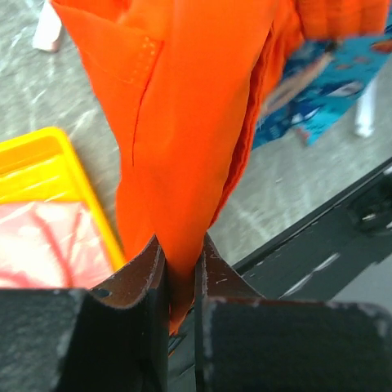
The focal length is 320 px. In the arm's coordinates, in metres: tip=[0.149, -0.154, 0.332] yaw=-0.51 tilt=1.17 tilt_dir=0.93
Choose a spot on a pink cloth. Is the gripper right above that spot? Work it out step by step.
Pink cloth: pixel (13, 245)
Where the gripper would land: (187, 236)
Gap right in the image ≈ -0.149 m
Gap up in the image ≈ 0.022 m, ignoring height (the point only appears below the landing spot because of the viewpoint)
Image right, in the arm's axes = (cos(yaw), sin(yaw)) = (cos(-0.51), sin(-0.51)) = (0.873, -0.488)
Image up, in the arm's axes = (-sin(yaw), cos(yaw)) = (0.488, 0.873)
Move = gap right × image right + gap up × image up = -0.149 × (0.873, -0.488) + 0.022 × (0.488, 0.873) = (-0.119, 0.092) m
Target = tip + move = (0.149, -0.154) + (-0.119, 0.092) = (0.030, -0.062) m
Length of the move = √((-0.119)² + 0.092²) = 0.150 m
Lined up (within 0.02 m)? 0.150 ≥ 0.02, so no
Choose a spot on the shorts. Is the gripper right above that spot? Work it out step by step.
Shorts: pixel (193, 122)
Where the gripper would land: (187, 236)
Gap right in the image ≈ -0.015 m
Gap up in the image ≈ 0.023 m
Image right, in the arm's axes = (cos(yaw), sin(yaw)) = (cos(-0.51), sin(-0.51)) = (0.873, -0.488)
Image up, in the arm's axes = (-sin(yaw), cos(yaw)) = (0.488, 0.873)
Move = gap right × image right + gap up × image up = -0.015 × (0.873, -0.488) + 0.023 × (0.488, 0.873) = (-0.002, 0.027) m
Target = tip + move = (0.149, -0.154) + (-0.002, 0.027) = (0.147, -0.127) m
Length of the move = √((-0.002)² + 0.027²) = 0.027 m
Lined up (within 0.02 m)? 0.027 ≥ 0.02, so no
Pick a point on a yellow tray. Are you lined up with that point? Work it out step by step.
Yellow tray: pixel (21, 163)
Where the gripper would land: (187, 236)
Gap right in the image ≈ -0.156 m
Gap up in the image ≈ 0.132 m
Image right, in the arm's axes = (cos(yaw), sin(yaw)) = (cos(-0.51), sin(-0.51)) = (0.873, -0.488)
Image up, in the arm's axes = (-sin(yaw), cos(yaw)) = (0.488, 0.873)
Move = gap right × image right + gap up × image up = -0.156 × (0.873, -0.488) + 0.132 × (0.488, 0.873) = (-0.072, 0.191) m
Target = tip + move = (0.149, -0.154) + (-0.072, 0.191) = (0.077, 0.037) m
Length of the move = √((-0.072)² + 0.191²) = 0.204 m
Lined up (within 0.02 m)? 0.204 ≥ 0.02, so no
